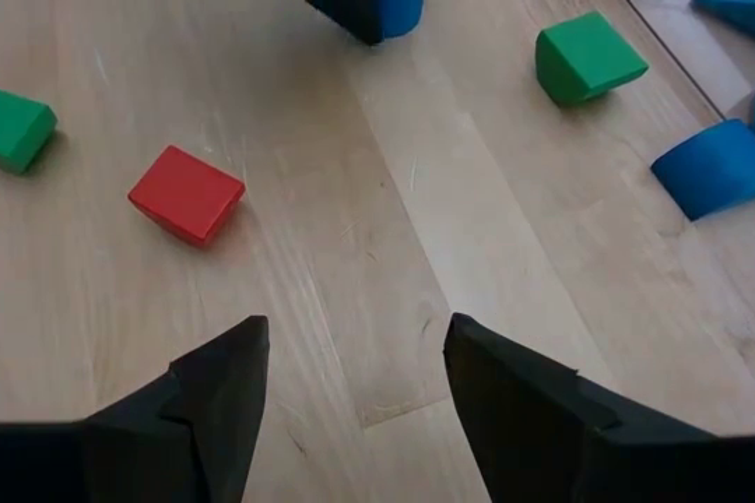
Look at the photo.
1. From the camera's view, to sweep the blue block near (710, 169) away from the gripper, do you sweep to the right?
yes
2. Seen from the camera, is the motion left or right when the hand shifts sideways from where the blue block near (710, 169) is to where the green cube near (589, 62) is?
left
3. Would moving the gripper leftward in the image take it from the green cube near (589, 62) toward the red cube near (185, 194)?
yes
